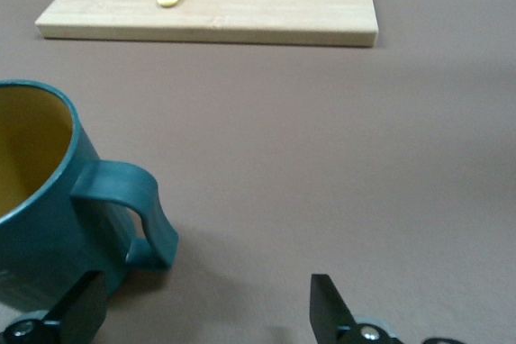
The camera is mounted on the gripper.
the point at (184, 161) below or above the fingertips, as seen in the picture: above
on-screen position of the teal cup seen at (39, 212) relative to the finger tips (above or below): above
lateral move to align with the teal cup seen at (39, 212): left 5.4 cm
